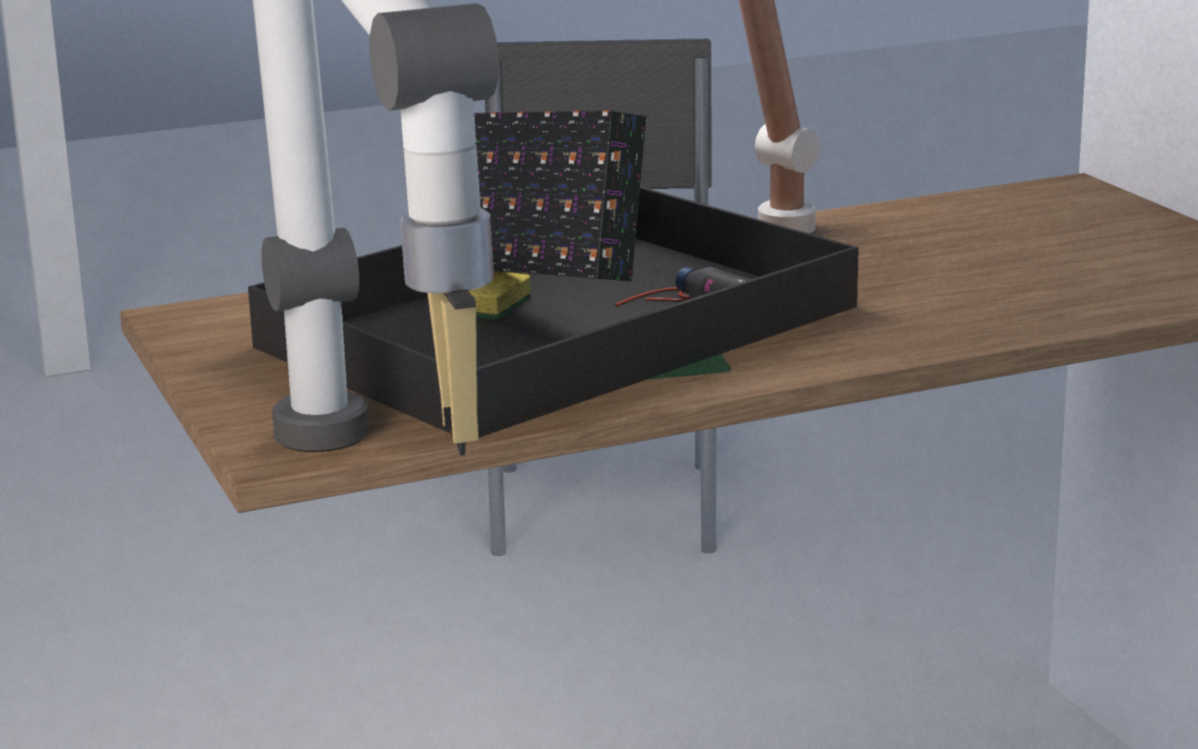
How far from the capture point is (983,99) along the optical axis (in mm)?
7080

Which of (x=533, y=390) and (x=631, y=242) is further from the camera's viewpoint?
(x=631, y=242)

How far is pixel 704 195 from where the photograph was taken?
161.78 inches

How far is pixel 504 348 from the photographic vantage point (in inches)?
99.15

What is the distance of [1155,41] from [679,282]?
2.637ft

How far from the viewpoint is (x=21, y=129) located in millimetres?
4666

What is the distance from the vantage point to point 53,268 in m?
4.790

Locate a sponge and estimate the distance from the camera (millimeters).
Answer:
[502,295], 2611 millimeters

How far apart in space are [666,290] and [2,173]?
4234 mm

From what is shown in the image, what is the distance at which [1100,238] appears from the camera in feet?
9.435

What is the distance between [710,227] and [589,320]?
0.891 ft

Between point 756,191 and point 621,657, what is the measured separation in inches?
108.63

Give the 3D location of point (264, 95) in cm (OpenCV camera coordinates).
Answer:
(-33.1, -27.7, 217.1)

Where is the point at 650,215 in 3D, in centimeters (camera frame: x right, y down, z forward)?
(6.8, -20.8, 287.1)

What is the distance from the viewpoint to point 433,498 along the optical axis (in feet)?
13.793

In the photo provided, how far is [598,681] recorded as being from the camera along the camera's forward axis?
3517 mm

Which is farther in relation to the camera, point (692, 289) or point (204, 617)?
point (204, 617)

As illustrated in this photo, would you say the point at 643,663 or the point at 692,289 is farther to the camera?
the point at 643,663
